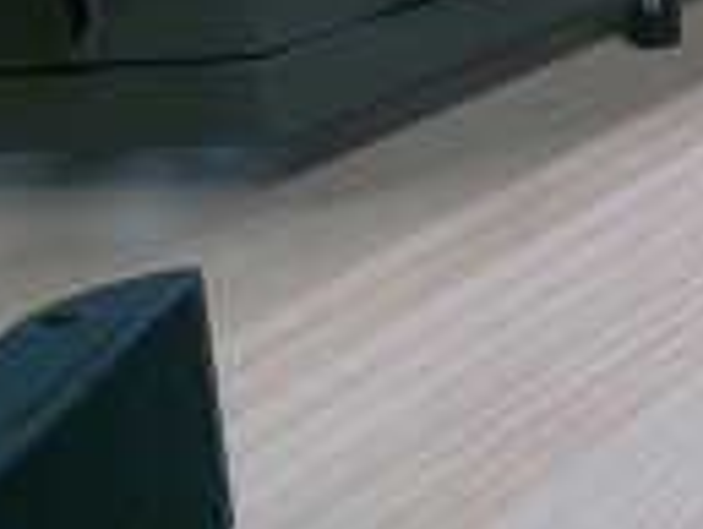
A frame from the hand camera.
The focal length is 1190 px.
If you stretched a string from the spot at x=318, y=362 straight to the spot at x=623, y=499, how long would it be?
Options: 3.8 in | 1.3 in | 1.8 in | 2.6 in
Answer: 2.6 in
If you stretched a string from the spot at x=111, y=509 straight to the spot at x=220, y=499, how long would it be, in inches?
Answer: 0.6 in
If you stretched a string from the spot at x=100, y=117 straight to the spot at x=215, y=95, how long would it be?
Options: 1.0 in | 1.7 in
Answer: 1.0 in
please estimate depth for the spot at x=111, y=509
Options: 3.3 in | 5.9 in
Answer: 3.3 in
what is distance of the spot at x=623, y=499 to the camera
Options: 3.9 in | 7.4 in
Answer: 7.4 in
I'm checking: the spot at x=215, y=95 further than 20 in from the camera?
Options: No | Yes
Answer: No
